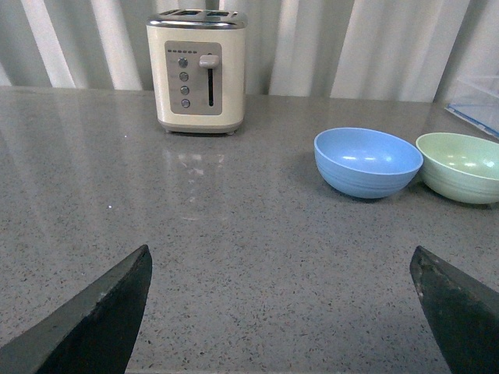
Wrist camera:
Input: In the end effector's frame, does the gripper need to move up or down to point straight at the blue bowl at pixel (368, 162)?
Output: Go down.
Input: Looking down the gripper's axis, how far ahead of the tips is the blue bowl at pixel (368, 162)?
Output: It's 13.0 inches.
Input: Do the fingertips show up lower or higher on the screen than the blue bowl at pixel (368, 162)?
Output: In the photo, the fingertips appear lower than the blue bowl at pixel (368, 162).
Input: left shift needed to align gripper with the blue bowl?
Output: no
